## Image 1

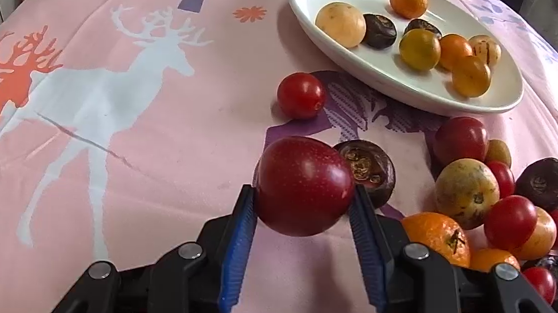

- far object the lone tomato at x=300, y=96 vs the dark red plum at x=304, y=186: The lone tomato
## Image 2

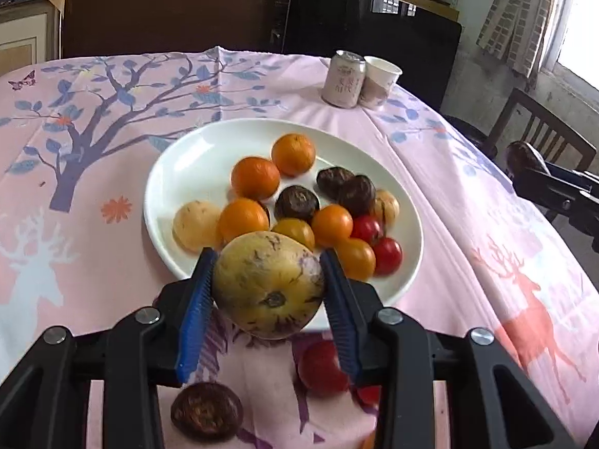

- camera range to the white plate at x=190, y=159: 0.311 m
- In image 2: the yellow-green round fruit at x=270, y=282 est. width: 0.038 m
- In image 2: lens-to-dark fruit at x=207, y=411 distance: 0.143 m
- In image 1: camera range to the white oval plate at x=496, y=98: 0.249 m
